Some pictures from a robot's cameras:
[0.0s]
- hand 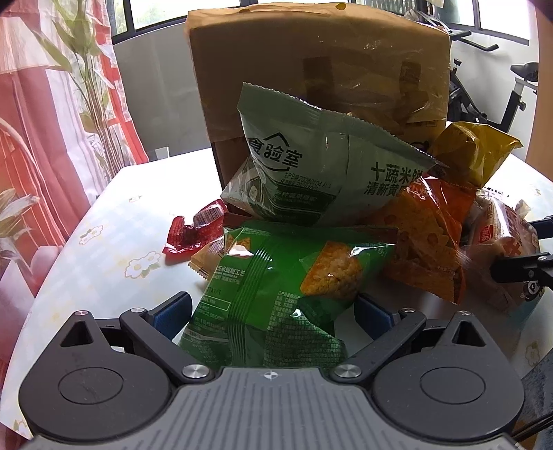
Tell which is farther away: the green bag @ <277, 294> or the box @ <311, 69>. The box.
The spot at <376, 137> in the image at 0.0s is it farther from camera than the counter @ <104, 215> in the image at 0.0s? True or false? False.
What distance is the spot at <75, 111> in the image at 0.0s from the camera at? Approximately 15.3 inches.
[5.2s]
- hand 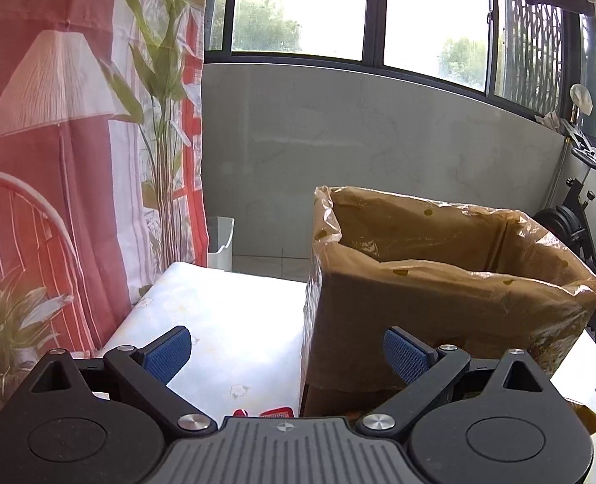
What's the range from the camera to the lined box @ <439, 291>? Approximately 7.7 inches.
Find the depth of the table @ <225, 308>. Approximately 19.0 inches.
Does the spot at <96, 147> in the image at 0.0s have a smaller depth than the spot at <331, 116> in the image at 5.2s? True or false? True.
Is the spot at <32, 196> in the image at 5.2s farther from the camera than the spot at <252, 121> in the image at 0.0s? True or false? True.
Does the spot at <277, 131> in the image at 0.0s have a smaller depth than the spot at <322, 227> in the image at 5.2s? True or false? True.
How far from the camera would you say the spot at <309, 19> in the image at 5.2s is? Approximately 49.6 inches.
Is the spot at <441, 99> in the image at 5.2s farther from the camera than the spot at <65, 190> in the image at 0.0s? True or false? True.
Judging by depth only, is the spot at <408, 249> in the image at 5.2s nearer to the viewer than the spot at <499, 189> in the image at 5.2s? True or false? True.
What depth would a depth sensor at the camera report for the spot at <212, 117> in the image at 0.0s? Approximately 8.5 inches.
